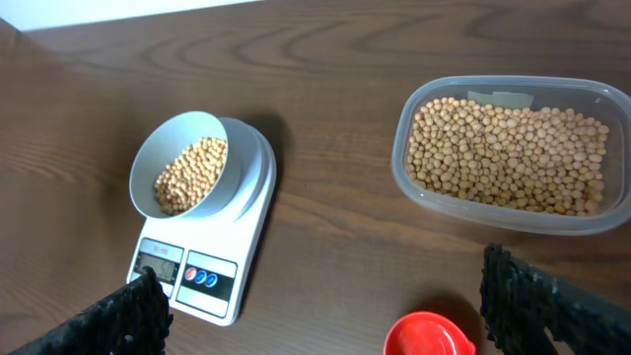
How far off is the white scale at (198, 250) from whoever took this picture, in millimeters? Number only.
349

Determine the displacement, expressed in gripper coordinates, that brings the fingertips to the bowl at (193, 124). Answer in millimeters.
left 134, then down 25, then forward 274

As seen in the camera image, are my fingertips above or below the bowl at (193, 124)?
below

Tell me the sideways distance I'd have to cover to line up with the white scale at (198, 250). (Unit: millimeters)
left 126

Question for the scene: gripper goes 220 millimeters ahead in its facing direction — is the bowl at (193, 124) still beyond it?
yes

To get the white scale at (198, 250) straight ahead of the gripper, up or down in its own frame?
down

